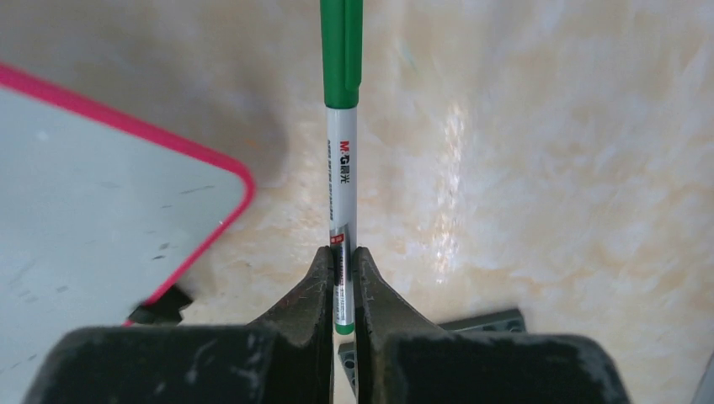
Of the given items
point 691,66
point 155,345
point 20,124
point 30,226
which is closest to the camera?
point 155,345

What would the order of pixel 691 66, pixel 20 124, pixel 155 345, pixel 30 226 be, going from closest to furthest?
pixel 155 345 → pixel 20 124 → pixel 30 226 → pixel 691 66

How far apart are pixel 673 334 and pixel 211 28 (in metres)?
0.347

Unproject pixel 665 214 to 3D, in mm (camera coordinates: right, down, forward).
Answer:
(183, 6, 214)

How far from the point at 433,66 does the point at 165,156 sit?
14.3cm

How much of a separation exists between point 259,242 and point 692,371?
30.6 cm

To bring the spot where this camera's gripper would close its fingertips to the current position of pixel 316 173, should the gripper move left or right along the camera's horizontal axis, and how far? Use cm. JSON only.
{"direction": "left", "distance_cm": 2.2}

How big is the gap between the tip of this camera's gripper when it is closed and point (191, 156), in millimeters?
82

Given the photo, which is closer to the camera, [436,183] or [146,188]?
[146,188]

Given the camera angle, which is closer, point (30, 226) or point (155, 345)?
point (155, 345)

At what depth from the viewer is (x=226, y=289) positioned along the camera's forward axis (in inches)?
10.18

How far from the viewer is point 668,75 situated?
0.191m

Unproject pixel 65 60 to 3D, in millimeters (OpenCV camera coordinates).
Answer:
(-176, -87, 217)

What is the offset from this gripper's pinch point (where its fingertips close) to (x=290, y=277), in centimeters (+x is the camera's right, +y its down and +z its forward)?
(-4.2, 3.0, 10.2)

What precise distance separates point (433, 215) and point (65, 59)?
0.243m

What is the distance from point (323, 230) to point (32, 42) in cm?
20.7

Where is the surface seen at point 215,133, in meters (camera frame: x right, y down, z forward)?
(-0.087, -0.044, 0.223)

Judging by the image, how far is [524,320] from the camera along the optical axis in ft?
0.791

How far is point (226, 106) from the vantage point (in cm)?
21.7

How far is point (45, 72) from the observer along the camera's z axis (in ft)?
0.723

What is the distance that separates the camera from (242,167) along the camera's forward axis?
18.1 centimetres

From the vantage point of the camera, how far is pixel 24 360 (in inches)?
8.64

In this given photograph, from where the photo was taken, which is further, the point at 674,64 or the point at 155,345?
the point at 674,64

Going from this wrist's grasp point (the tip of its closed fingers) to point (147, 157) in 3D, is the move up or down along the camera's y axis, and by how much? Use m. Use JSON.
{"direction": "up", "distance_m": 0.040}

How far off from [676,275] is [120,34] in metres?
0.367

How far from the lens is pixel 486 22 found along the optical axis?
0.627ft

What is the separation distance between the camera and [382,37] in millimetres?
198
